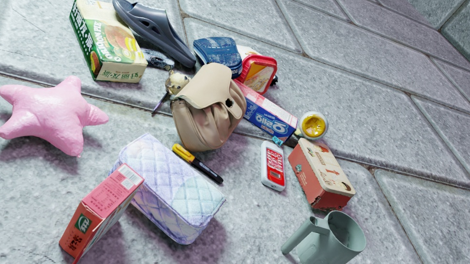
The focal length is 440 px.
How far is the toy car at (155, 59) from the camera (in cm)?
110.0
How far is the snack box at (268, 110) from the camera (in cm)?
110.9
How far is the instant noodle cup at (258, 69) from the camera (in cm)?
120.1
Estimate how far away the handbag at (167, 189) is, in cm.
76.9
